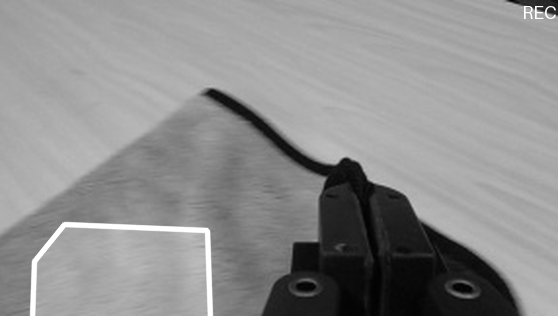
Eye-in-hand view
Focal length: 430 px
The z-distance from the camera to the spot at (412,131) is 237 mm.
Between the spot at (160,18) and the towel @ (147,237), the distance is 221 mm.
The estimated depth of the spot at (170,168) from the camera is 219 mm.
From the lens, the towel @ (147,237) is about 195 mm away.
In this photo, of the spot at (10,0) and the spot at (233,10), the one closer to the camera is the spot at (233,10).
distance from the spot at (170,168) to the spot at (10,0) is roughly 301 mm
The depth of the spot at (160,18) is 357 mm.
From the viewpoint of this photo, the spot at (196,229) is 195 mm away.
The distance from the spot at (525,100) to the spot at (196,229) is 202 mm.
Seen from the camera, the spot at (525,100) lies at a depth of 243 mm.
